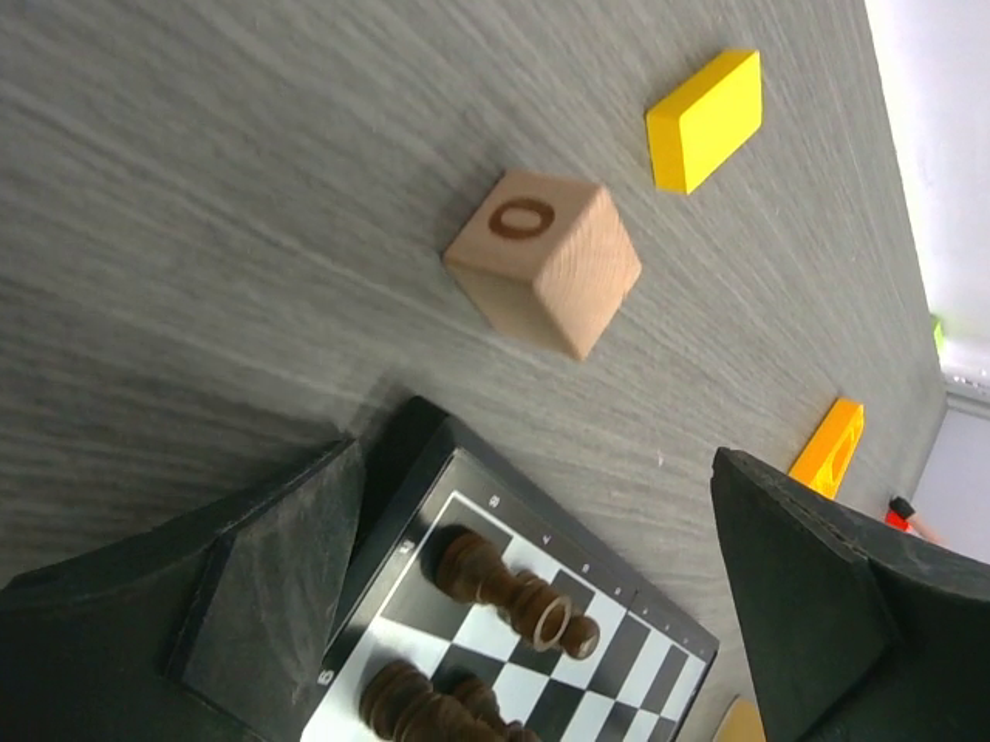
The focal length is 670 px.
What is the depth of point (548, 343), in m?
0.160
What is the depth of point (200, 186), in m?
0.110
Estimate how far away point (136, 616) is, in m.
0.068
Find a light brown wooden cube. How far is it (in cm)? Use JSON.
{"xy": [542, 262], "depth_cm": 13.9}
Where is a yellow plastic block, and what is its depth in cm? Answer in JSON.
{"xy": [701, 122], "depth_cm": 19.9}
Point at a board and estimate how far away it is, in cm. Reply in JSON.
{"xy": [614, 694], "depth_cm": 26.7}
